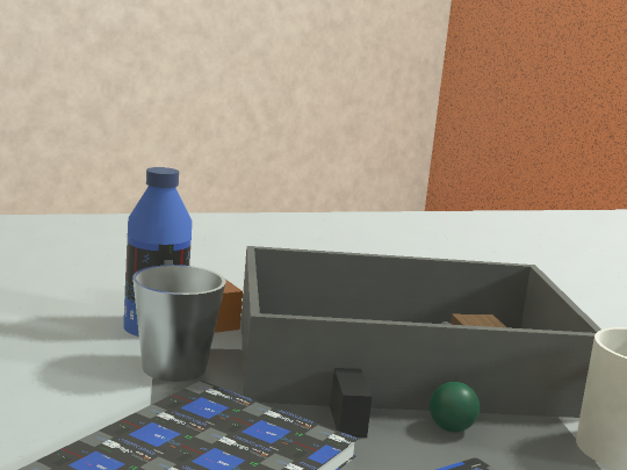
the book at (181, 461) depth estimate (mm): 643
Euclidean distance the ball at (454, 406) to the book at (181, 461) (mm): 222
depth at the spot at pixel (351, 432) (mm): 730
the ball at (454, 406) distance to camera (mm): 736
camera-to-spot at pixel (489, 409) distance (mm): 795
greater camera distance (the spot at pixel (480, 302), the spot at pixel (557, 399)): spot at pixel (480, 302)
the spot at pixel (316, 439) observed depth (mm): 691
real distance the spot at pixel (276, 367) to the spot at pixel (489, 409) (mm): 185
